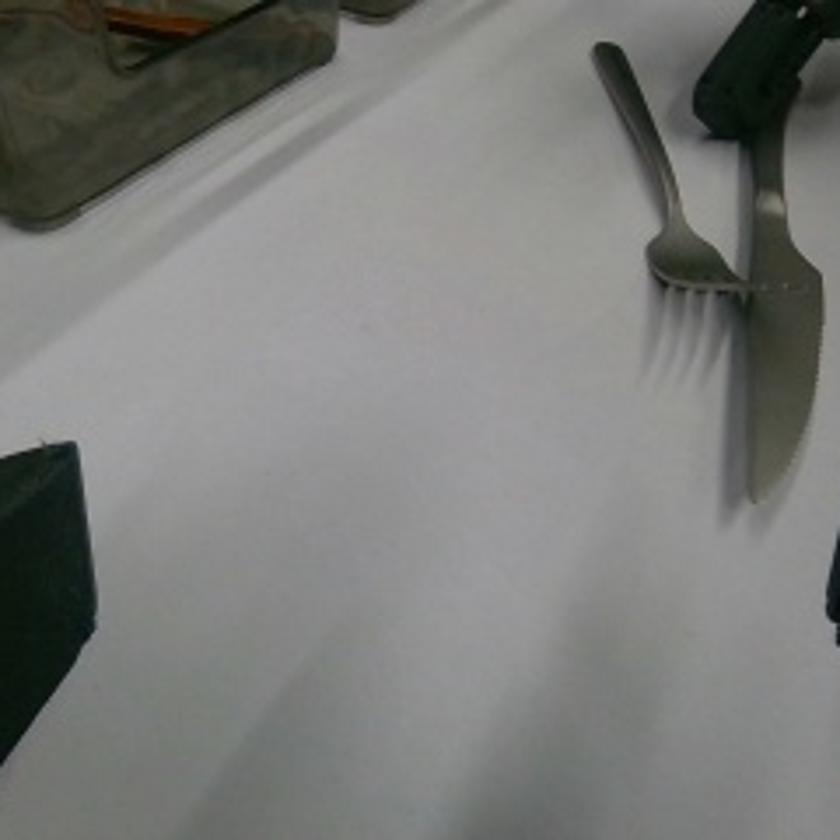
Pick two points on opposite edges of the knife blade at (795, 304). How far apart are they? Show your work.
Real span ≈ 2.1 cm
Opposite edges: (747, 304), (824, 304)
Span in the image = 824 - 747 = 77 px
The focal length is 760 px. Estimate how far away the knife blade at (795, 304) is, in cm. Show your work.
Depth = focal length * real span / span in the image = 760 * 2.1 / 77 = 20.7 cm
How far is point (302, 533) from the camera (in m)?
0.150
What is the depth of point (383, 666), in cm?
13.4
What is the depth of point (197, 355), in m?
0.180
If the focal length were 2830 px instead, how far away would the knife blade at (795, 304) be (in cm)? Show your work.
Depth = focal length * real span / span in the image = 2830 * 2.1 / 77 = 77.2 cm
